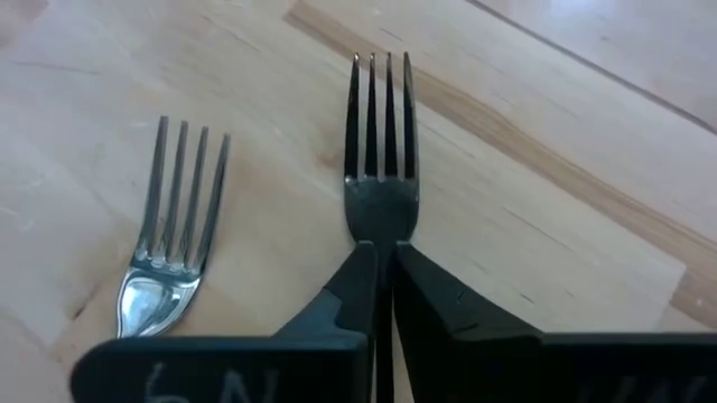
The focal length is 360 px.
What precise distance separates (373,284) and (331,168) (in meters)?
0.041

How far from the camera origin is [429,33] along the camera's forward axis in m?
0.113

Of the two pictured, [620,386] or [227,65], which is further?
[227,65]

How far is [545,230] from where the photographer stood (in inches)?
3.91

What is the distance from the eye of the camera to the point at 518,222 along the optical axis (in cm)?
10.0

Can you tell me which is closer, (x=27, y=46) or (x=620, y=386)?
(x=620, y=386)

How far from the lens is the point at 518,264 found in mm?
98

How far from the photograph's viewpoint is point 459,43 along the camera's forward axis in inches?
4.39

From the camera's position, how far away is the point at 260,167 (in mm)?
108

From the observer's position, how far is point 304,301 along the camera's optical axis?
10.0cm

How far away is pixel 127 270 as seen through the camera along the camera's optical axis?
0.341ft

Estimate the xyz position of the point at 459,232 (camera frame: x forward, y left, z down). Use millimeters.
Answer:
(101, -29, 9)

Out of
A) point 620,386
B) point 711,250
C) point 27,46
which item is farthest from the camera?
point 27,46

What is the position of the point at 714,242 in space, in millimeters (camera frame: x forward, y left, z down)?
(96, -95, 11)

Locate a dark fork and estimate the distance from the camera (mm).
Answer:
[382, 206], 104 mm

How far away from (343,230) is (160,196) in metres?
0.056

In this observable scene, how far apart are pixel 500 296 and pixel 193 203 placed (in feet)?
0.298

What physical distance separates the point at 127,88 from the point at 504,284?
0.129 m
